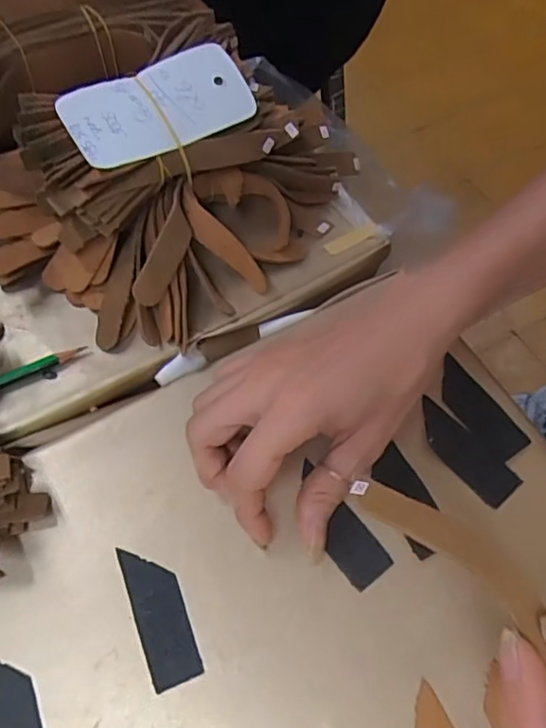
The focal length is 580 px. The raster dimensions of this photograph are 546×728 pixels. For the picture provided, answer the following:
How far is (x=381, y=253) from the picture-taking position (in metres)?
0.375

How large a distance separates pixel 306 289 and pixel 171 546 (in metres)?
0.168

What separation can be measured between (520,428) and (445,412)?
0.042 m

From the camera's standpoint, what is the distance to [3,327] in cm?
34.0

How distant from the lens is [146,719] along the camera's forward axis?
9.73 inches

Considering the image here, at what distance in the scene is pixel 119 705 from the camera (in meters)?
0.250

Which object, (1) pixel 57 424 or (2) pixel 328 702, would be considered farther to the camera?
(1) pixel 57 424

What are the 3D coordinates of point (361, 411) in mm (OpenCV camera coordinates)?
(40, 22, 263)

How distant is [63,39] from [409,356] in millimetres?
310

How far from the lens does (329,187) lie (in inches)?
14.89

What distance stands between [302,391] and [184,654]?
0.426ft

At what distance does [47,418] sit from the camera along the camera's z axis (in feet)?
1.046

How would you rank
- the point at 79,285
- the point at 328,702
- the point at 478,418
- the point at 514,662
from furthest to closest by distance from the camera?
the point at 79,285 → the point at 478,418 → the point at 328,702 → the point at 514,662

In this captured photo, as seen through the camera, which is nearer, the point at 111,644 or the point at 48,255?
the point at 111,644

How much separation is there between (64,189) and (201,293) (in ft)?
0.297

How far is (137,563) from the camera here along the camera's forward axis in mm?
280

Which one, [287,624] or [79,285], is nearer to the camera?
[287,624]

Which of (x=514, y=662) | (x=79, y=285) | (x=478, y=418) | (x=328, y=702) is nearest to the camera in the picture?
(x=514, y=662)

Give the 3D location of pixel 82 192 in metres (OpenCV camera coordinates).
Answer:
(-0.101, -0.091, 0.312)

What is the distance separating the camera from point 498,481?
0.299m

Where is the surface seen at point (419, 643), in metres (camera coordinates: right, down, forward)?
(0.067, 0.128, 0.264)

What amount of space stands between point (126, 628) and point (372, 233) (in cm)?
26.8

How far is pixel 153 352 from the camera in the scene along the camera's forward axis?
1.097 feet
